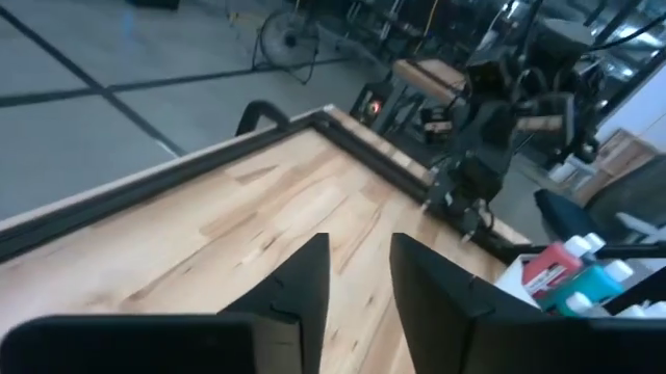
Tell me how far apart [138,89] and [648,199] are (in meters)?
3.19

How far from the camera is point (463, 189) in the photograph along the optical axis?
69.0 centimetres

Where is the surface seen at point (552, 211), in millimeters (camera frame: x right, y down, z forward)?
(1359, 132, 2093)

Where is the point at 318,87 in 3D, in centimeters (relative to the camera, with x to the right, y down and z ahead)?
(-16.0, -102.3, 335.7)

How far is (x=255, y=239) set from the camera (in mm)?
449

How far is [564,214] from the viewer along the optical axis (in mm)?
2087

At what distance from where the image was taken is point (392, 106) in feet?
6.34

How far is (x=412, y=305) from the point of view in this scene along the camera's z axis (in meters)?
0.09

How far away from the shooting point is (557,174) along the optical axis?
4.04 meters

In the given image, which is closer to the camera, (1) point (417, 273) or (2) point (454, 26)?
(1) point (417, 273)

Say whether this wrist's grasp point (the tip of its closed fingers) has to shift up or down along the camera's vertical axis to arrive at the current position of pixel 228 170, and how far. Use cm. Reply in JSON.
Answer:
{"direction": "up", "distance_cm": 5.0}

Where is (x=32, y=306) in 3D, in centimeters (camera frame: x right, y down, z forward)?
(-25.5, 9.9, 28.2)

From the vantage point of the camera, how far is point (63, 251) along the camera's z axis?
32.6 centimetres

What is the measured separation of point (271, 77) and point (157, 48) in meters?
0.93

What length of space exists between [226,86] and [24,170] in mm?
1491

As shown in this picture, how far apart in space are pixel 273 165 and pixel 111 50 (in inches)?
91.55

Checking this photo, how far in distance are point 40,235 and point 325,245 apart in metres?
0.36

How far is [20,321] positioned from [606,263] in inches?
30.09

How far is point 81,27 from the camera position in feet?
7.45

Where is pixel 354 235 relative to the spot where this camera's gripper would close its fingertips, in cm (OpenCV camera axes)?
(2.1, 5.4, 43.8)

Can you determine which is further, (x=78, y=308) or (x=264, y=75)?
(x=264, y=75)

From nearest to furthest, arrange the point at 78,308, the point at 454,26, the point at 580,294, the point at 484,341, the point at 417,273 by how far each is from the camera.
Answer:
the point at 484,341 < the point at 417,273 < the point at 78,308 < the point at 580,294 < the point at 454,26

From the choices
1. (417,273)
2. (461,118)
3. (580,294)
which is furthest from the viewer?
(580,294)

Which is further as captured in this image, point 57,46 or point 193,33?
point 193,33

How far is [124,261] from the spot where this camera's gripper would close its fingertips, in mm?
333

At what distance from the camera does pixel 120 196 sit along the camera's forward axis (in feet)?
1.28

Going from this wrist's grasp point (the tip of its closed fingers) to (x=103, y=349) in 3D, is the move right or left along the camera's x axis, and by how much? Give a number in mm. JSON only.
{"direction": "left", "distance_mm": 34}
